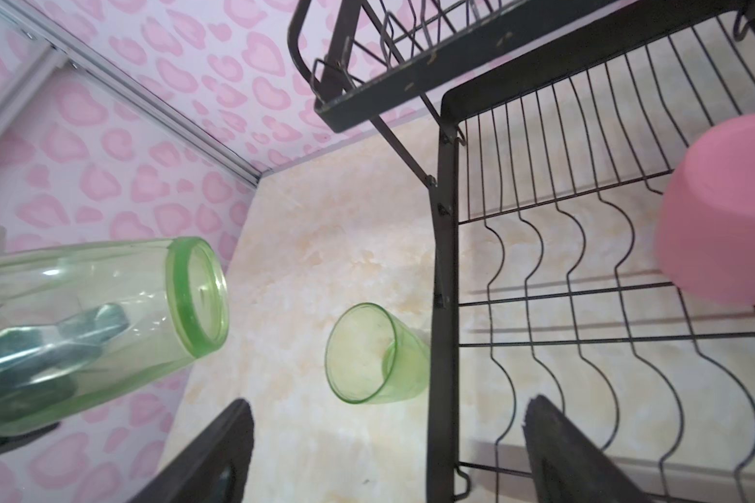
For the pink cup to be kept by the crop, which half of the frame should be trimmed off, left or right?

Left.

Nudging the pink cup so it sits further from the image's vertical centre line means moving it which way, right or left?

Right.

